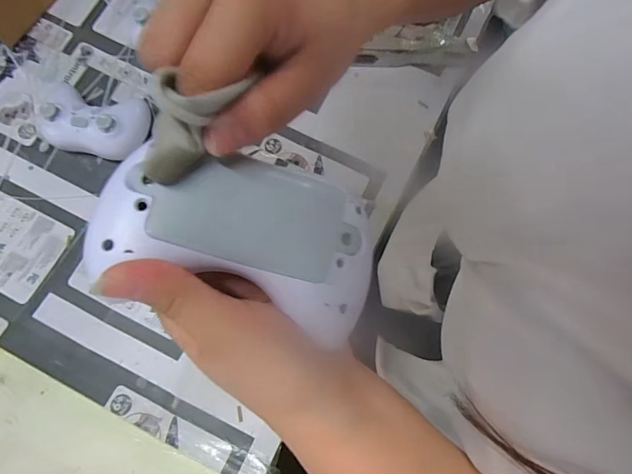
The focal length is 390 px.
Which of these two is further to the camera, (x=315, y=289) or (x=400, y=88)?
(x=400, y=88)

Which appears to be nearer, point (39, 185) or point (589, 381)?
point (589, 381)

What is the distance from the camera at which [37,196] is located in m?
0.438

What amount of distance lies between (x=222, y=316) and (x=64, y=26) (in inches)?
21.05

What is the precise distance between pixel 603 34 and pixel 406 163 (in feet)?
0.990

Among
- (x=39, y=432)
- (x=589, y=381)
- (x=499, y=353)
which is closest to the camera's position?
(x=589, y=381)

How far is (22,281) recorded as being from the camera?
41.4 centimetres

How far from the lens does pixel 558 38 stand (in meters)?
0.154

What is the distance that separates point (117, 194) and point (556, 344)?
16.4 centimetres

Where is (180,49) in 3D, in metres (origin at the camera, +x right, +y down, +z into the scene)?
(-0.045, -0.062, 0.128)

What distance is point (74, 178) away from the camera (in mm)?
444

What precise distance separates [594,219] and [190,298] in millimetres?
144

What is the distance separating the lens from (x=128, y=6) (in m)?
0.489

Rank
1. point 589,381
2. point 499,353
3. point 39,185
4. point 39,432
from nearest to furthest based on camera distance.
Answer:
point 589,381 < point 499,353 < point 39,432 < point 39,185

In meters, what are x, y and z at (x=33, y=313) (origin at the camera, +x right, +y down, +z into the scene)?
(-0.291, 0.079, 0.403)

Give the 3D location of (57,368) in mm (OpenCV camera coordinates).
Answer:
(-258, 131, 389)

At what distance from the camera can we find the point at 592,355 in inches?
4.88

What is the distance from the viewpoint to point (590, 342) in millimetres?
125

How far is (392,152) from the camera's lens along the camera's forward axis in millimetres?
449

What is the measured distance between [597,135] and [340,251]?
0.101 metres

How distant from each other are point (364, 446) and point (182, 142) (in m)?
0.138

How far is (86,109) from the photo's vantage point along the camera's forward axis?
417 mm

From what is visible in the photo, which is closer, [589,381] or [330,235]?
[589,381]
